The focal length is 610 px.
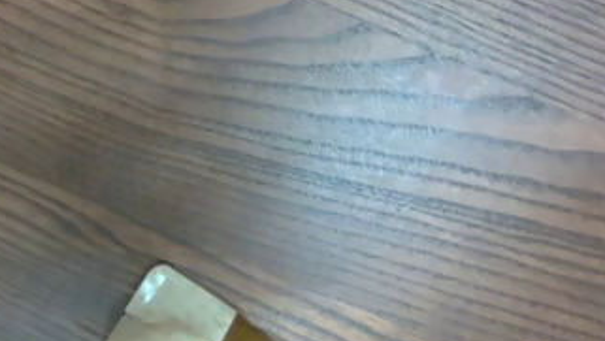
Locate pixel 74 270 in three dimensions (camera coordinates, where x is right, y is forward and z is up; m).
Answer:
(-0.104, 0.266, -0.046)

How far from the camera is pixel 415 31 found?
281 millimetres

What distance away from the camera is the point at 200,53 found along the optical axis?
0.876 feet

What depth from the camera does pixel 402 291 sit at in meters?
0.289

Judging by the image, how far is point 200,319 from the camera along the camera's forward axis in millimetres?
268

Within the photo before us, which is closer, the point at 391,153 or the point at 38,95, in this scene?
the point at 38,95

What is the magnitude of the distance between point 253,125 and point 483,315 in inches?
5.33

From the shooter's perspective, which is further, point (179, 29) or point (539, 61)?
point (539, 61)

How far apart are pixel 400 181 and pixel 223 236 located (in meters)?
0.083

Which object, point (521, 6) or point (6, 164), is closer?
point (6, 164)

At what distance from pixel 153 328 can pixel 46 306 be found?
5.3 centimetres

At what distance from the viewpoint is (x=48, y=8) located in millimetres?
255

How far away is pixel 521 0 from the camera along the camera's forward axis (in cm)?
28.6

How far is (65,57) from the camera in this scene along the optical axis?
25.8cm

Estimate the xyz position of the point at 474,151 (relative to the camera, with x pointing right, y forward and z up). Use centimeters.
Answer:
(7.4, 28.9, 0.8)

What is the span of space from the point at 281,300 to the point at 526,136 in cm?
13.1

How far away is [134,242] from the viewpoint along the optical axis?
0.884ft

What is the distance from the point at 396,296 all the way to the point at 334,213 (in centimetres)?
4.7

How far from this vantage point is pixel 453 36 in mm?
283

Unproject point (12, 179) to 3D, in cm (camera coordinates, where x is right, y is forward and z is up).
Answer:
(-13.1, 25.9, -0.4)

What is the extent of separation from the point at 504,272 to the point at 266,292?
0.351 ft
